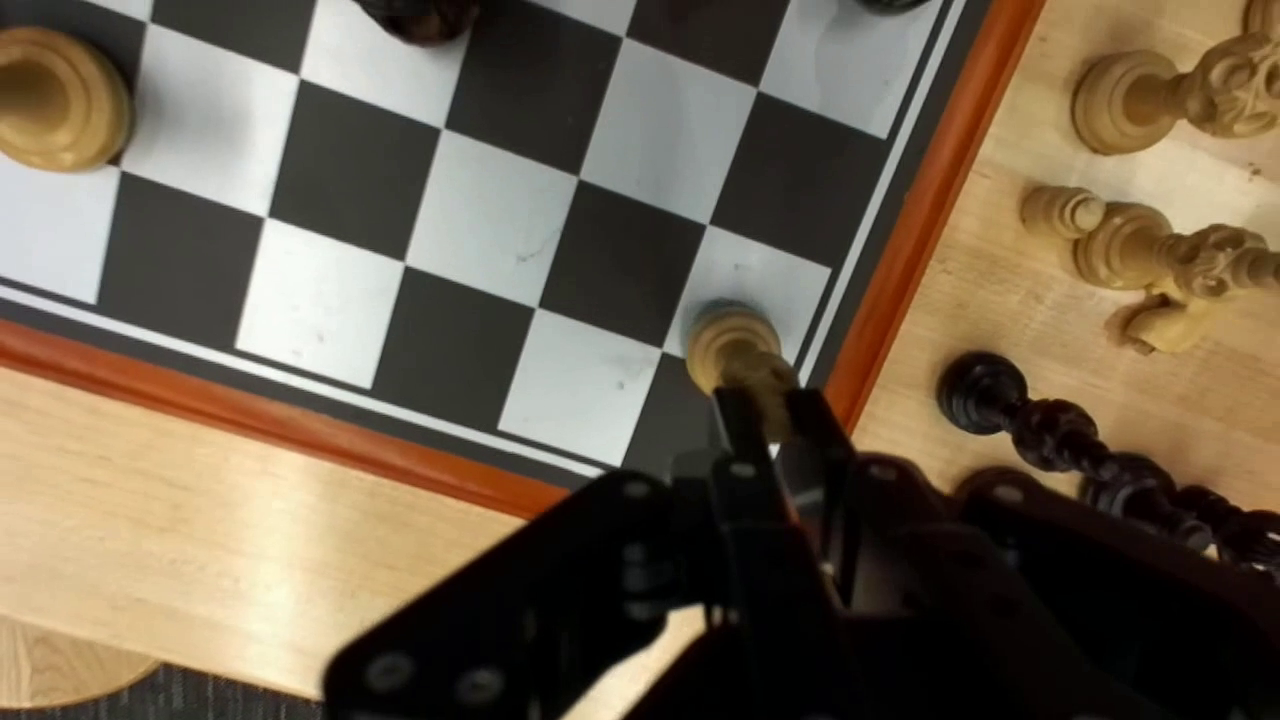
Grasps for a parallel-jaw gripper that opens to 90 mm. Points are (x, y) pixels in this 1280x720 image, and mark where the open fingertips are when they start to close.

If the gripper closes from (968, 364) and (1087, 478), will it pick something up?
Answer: Yes

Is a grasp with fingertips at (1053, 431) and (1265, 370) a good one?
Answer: No

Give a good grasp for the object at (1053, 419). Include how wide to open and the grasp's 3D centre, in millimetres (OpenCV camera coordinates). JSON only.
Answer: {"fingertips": [[955, 412], [1112, 431]], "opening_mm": 49, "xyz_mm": [116, 18, 217]}

